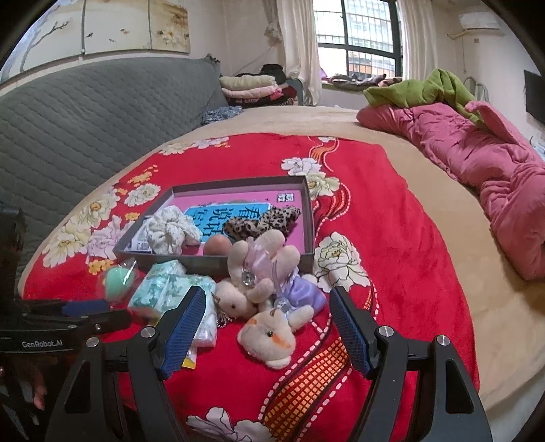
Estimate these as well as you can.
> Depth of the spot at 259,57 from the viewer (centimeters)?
212 cm
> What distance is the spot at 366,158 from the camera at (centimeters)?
53 cm
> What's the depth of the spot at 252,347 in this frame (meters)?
0.16 m
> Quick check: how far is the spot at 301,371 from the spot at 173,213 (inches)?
11 in
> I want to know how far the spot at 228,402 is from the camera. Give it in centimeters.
13 cm
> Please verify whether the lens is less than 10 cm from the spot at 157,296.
no
